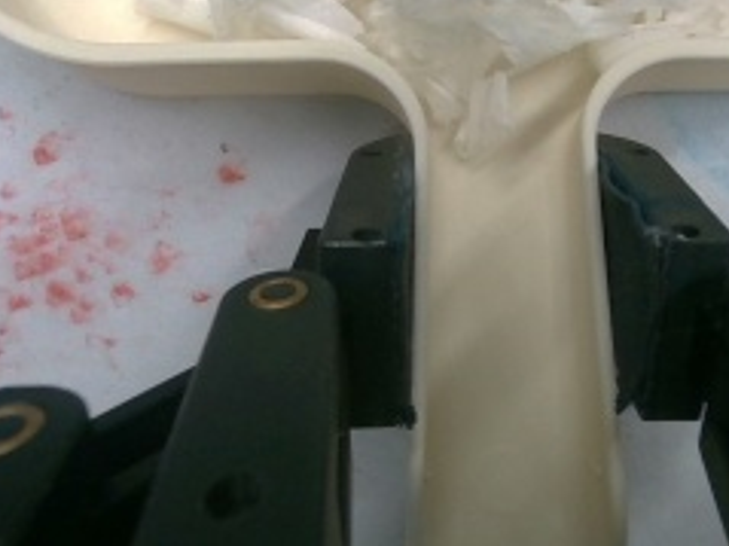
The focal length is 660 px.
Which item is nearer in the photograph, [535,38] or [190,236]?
[535,38]

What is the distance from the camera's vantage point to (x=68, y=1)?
0.357 feet

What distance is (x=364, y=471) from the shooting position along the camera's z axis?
101 mm

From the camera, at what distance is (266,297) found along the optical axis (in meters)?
0.071

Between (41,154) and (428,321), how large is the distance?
74mm

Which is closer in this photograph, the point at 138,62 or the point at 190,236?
the point at 138,62

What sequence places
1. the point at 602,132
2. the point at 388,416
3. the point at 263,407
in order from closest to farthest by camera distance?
the point at 263,407 < the point at 388,416 < the point at 602,132

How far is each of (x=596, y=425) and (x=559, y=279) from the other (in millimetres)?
21

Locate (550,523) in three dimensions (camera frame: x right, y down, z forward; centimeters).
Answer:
(2.5, 3.4, 8.9)

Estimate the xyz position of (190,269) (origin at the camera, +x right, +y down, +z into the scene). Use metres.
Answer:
(-0.028, -0.001, 0.113)

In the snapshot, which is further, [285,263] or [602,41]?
[285,263]

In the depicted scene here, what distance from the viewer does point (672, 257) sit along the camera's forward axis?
6.7cm

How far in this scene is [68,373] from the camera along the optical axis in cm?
11.4

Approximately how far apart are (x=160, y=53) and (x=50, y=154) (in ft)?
0.134

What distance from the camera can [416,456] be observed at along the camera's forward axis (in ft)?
0.297

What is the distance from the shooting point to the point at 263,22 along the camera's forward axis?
98 mm

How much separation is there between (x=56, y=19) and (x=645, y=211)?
93 millimetres

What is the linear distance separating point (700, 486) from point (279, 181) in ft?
0.273

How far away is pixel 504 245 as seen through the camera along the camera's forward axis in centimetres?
9.4

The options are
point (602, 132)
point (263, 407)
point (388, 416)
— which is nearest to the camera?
point (263, 407)

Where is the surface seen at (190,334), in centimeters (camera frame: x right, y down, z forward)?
(-2.7, 1.0, 11.2)

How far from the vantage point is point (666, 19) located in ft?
0.294

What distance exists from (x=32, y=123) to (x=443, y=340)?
81 mm
